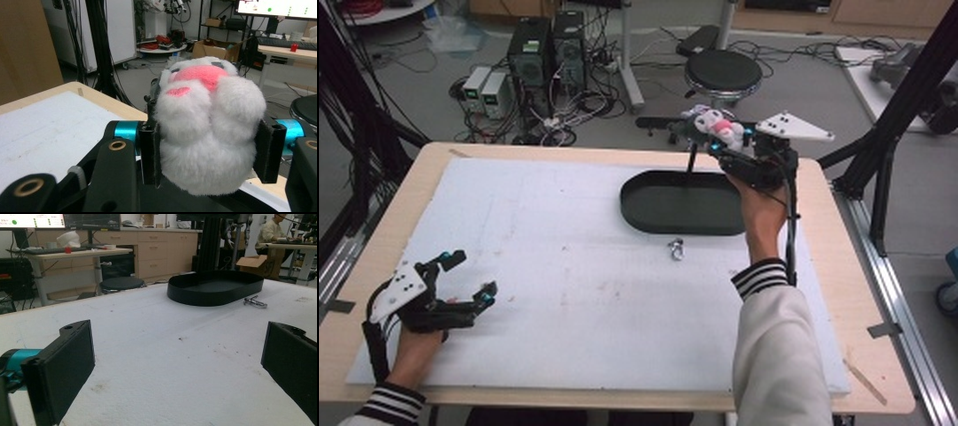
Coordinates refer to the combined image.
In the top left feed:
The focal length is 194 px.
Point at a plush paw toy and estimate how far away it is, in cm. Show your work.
Location: (208, 109)
Edges: (153, 117), (256, 135)
Size in pixels = √((256 - 153)² + (135 - 117)²) = 105 px
Real size ≈ 4.6 cm
Distance = focal length × real size / size in pixels = 194 × 4.6 / 105 = 8.5 cm
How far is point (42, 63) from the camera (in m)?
1.693
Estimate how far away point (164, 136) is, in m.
0.085
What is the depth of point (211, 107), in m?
0.084
